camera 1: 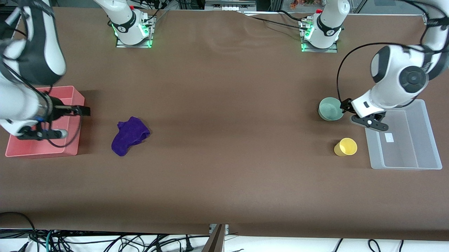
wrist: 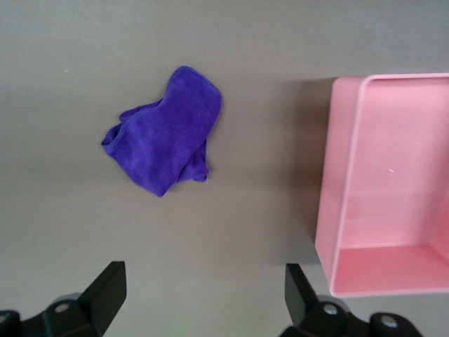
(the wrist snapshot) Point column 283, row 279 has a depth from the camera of 52.7 centimetres.
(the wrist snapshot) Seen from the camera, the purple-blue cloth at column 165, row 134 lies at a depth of 37.4 centimetres.
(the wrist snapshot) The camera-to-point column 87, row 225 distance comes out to 46.5 centimetres.
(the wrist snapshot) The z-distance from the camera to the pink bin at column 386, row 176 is 44.4 centimetres.
